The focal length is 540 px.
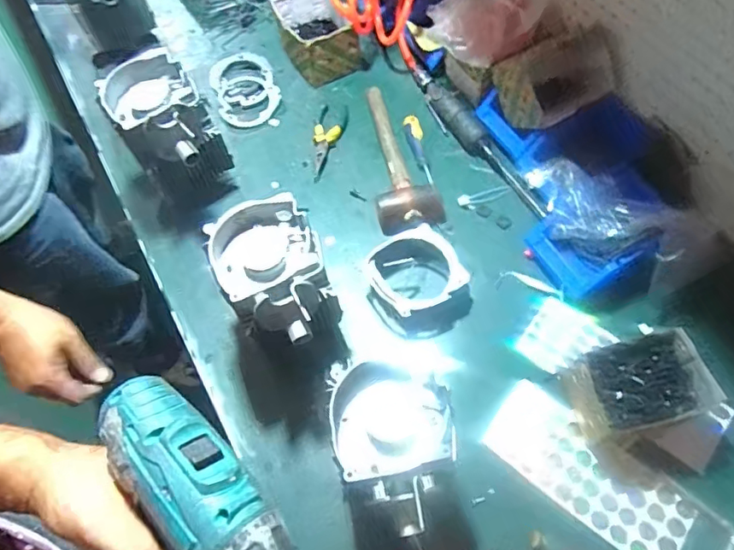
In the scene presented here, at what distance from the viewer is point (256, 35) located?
1047 mm

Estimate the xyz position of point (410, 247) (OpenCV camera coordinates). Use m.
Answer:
(0.062, -0.040, 0.763)

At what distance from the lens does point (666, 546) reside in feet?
2.06

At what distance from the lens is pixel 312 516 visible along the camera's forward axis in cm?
67.5

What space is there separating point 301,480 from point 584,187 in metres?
0.56

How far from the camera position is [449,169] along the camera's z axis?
87.9cm

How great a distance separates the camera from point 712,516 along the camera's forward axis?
63.8cm

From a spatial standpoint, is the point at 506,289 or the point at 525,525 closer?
the point at 525,525

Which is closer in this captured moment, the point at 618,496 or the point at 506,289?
the point at 618,496

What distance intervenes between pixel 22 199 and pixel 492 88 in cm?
71.6

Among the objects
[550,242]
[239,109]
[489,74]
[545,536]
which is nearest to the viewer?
[545,536]

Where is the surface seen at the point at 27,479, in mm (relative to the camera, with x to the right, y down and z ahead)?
(-206, 124, 332)

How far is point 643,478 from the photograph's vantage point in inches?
26.17

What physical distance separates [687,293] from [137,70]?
81.5 cm

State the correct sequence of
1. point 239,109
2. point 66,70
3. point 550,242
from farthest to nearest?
point 66,70
point 239,109
point 550,242

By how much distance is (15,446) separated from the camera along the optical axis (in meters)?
0.34

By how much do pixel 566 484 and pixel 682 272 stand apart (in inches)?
12.78

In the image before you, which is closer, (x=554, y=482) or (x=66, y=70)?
(x=554, y=482)

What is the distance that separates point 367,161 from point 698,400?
1.923ft

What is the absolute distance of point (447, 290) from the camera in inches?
28.51

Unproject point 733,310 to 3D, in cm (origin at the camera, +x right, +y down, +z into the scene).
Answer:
(48.9, 4.7, 71.2)

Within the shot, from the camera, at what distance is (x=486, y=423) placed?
70.6 centimetres

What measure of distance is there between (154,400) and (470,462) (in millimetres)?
475
